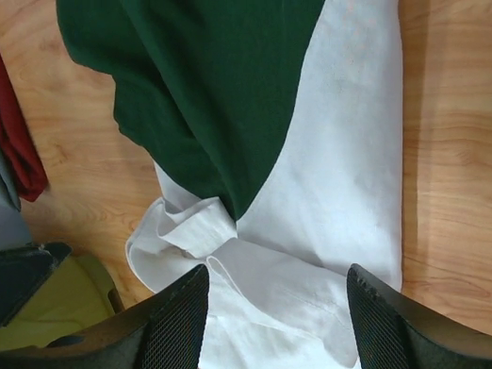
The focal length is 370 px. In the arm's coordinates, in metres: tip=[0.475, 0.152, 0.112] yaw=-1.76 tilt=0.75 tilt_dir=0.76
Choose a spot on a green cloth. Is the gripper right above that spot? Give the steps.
Green cloth: at (205, 68)
Spot straight below the gripper: (355, 215)
Offset right in the picture ≈ -0.107 m
Offset up in the picture ≈ 0.070 m
Picture right, in the arm's axes = (cos(yaw), sin(yaw)) = (cos(-1.76), sin(-1.76)) = (-0.188, -0.982)
Picture up, in the arm's axes = (-sin(yaw), cos(yaw)) = (0.982, -0.188)
Move = offset right × picture right + offset up × picture up = -0.107 × (-0.188, -0.982) + 0.070 × (0.982, -0.188) = (0.089, 0.092) m
Target = tip + move = (0.475, 0.152) + (0.089, 0.092) = (0.564, 0.244) m
Length of the move = √(0.089² + 0.092²) = 0.128 m
Lined up (within 0.02 m)? 0.128 ≥ 0.02, so no
